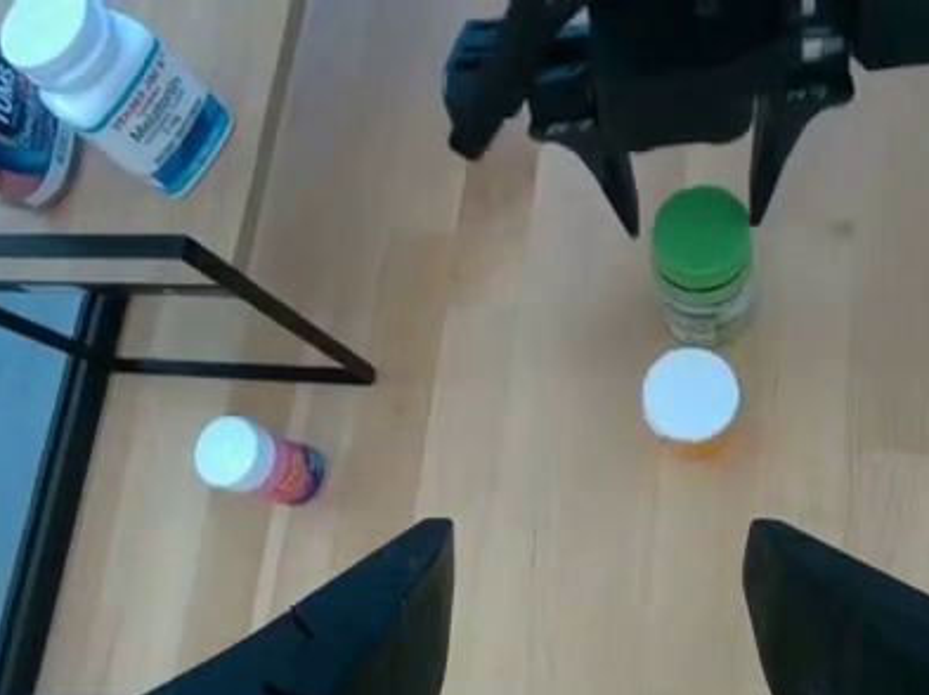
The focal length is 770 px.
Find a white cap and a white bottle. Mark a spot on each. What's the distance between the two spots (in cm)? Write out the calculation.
White cap: pixel (693, 381), depth ≈ 36.6 cm
White bottle: pixel (121, 91), depth ≈ 30.0 cm
Gap in the image plane ≈ 26.4 cm
Depth gap = 36.6 − 30.0 = 6.6 cm
Distance = √(gap in the image plane² + depth gap²) = √(26.4² + 6.6²) = 27.2 cm
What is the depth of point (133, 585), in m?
0.486
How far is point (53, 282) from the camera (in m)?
0.359
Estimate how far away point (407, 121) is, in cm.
51.0
